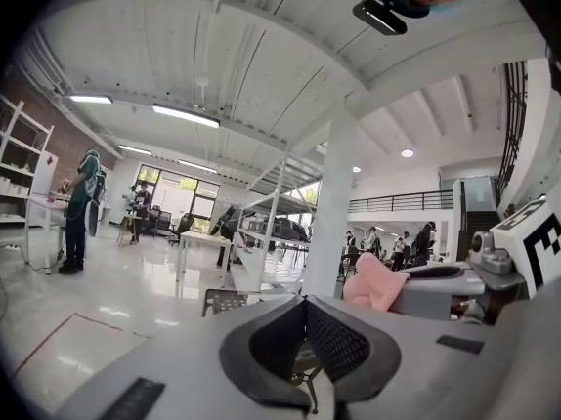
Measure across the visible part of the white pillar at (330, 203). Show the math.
True size ≈ 27.7 cm
Edge pixels: (319, 201), (347, 206)
Size in the image = √((347 - 319)² + (206 - 201)²) = 28 px
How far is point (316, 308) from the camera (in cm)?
8.8
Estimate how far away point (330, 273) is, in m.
1.319
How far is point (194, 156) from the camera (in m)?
3.281
